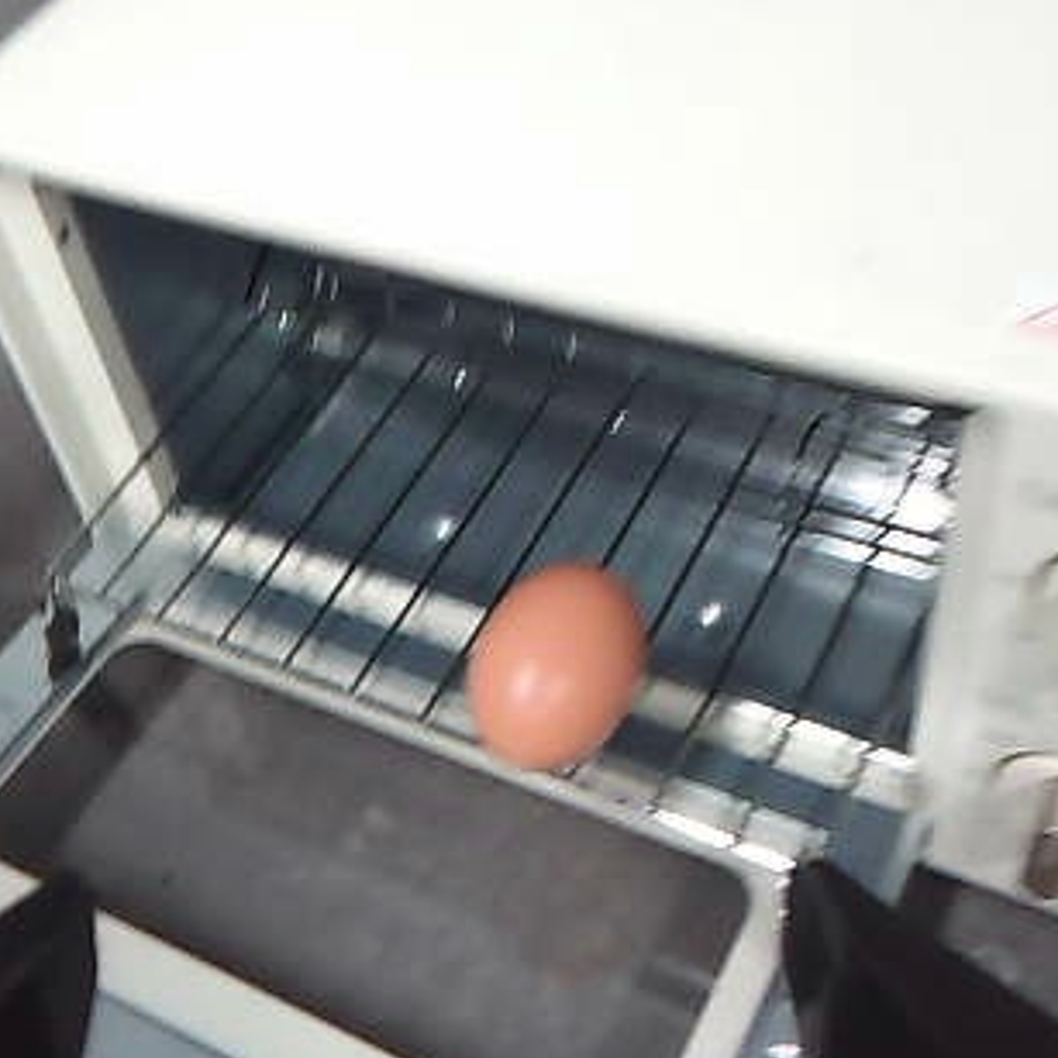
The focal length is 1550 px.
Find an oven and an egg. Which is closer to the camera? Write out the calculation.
Oven: pixel (780, 229), depth ≈ 34.4 cm
Egg: pixel (560, 653), depth ≈ 41.2 cm
Depths: 34.4 < 41.2
Closer to the camera: oven
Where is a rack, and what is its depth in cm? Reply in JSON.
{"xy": [377, 453], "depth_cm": 58.1}
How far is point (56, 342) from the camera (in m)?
0.472
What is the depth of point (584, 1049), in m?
0.438
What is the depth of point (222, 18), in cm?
43.8
